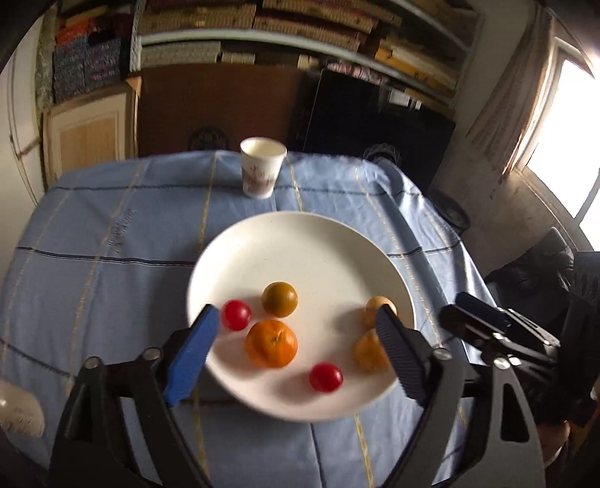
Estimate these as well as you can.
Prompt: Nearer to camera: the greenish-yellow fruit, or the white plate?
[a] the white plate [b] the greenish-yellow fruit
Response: [b]

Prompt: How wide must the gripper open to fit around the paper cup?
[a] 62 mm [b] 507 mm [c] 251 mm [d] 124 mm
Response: [a]

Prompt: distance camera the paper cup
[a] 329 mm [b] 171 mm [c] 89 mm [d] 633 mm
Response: [a]

